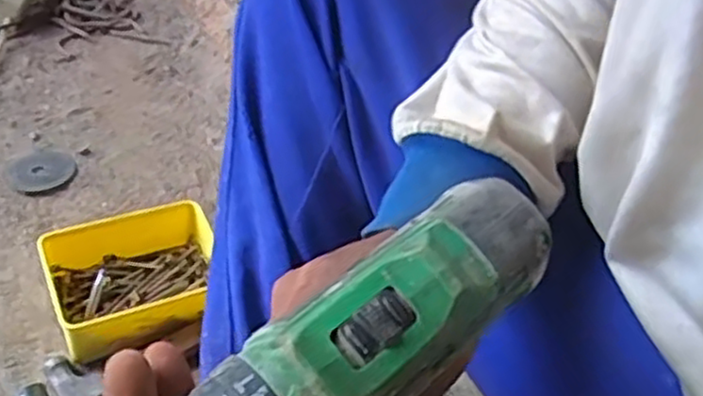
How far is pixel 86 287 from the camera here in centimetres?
69.5

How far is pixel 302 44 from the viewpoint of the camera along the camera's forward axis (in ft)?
1.497

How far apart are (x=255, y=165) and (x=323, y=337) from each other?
264 millimetres

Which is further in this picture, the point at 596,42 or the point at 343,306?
the point at 596,42

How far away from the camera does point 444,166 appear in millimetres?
357

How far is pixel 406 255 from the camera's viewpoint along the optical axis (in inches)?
9.32

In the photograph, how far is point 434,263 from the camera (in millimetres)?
234

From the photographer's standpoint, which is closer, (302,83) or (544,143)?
(544,143)

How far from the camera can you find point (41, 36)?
103.5cm

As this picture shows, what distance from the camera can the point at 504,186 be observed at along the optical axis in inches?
10.21

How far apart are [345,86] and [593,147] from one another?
17.2 cm

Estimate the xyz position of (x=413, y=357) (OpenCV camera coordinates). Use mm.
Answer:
(19, 49, 226)

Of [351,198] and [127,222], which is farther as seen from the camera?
[127,222]

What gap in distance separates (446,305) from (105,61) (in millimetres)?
904

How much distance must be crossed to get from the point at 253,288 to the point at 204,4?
2.121 ft

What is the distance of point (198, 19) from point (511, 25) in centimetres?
72.9

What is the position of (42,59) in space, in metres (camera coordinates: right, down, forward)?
(-0.423, -0.189, 1.001)

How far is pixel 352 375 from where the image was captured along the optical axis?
220mm

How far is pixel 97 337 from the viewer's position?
0.656 m

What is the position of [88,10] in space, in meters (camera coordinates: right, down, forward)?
(-0.390, -0.277, 1.084)

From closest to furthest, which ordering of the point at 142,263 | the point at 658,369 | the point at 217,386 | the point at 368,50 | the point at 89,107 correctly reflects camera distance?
the point at 217,386 → the point at 658,369 → the point at 368,50 → the point at 142,263 → the point at 89,107

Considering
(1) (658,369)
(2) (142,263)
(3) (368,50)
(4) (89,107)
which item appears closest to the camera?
(1) (658,369)

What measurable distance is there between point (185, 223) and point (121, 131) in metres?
0.227
